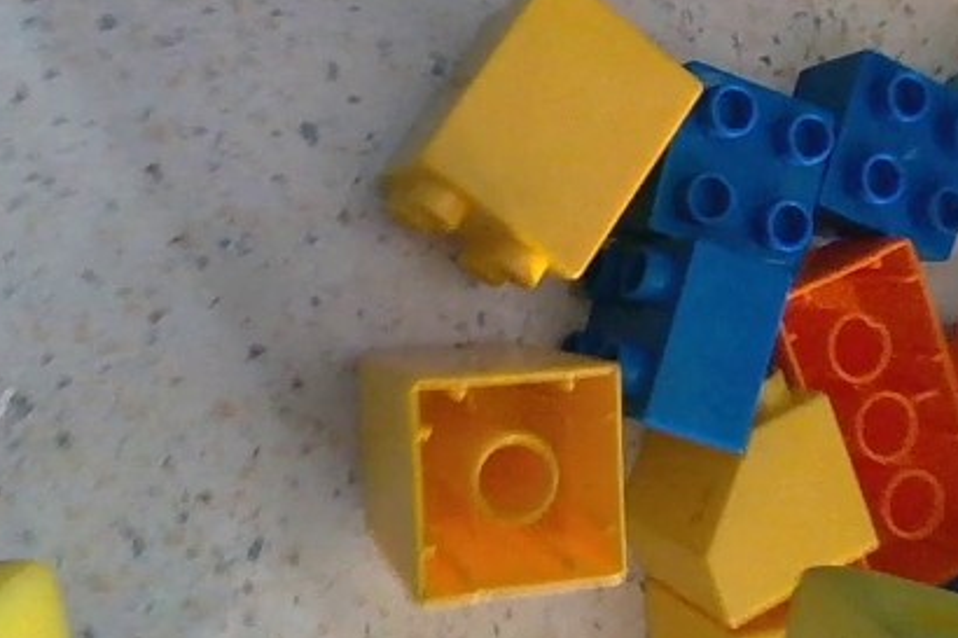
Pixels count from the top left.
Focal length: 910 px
> Keeping the yellow lego at (547, 127) where it is, which way must the yellow brick at (730, 529) be moved to reach it, right or left?
Left.
> Moving 0.051 meters along the pointing direction, do the gripper's fingertips undershoot the yellow lego at (547, 127)? (yes/no)
Yes.
> To bring the yellow lego at (547, 127) over to the yellow brick at (730, 529), does the robot need to move it down or up in the image?
Down.
> After a forward step of 0.07 meters, would the gripper's fingertips sit short of the yellow brick at (730, 529)? (yes/no)
No.
